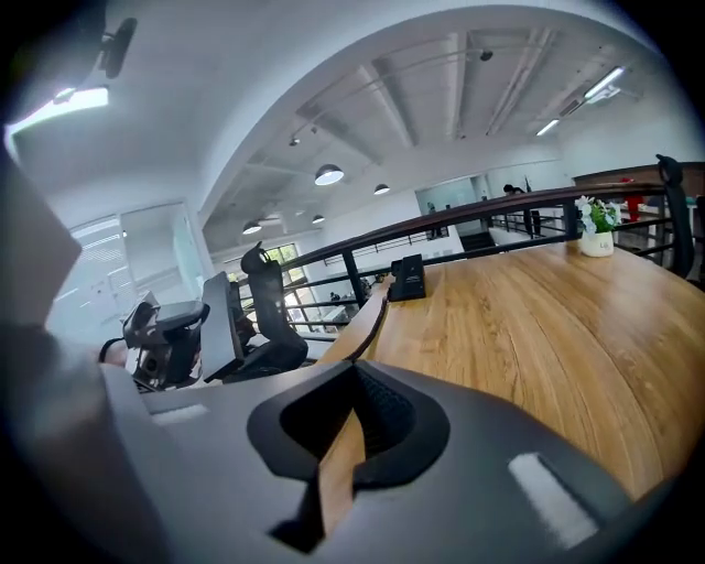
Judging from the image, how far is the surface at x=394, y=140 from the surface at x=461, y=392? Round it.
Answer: They're about 5.6 m apart.
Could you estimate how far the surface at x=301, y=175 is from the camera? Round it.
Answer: About 4.2 m.
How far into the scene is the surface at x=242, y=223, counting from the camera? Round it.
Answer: The depth is 4.5 m.
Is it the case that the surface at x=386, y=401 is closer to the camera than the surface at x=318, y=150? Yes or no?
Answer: yes
